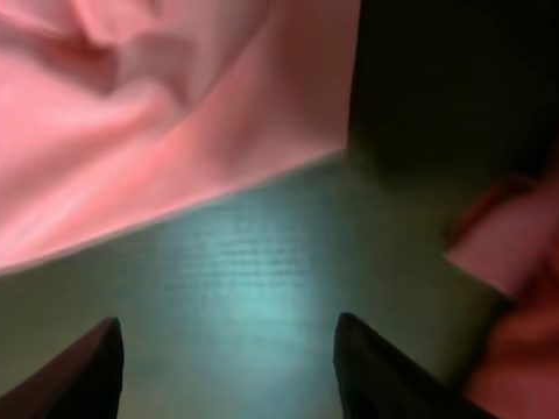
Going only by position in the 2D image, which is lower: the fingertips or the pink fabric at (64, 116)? In the 2D image, the fingertips appear lower than the pink fabric at (64, 116).
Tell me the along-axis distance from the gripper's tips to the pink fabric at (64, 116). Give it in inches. Close to 2.9 inches.
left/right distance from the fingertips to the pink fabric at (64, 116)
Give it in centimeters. My estimate is 6.3 centimeters left.
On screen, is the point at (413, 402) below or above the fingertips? The point at (413, 402) appears below the fingertips in the photo.
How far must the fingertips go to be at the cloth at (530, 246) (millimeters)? About 102 millimeters.
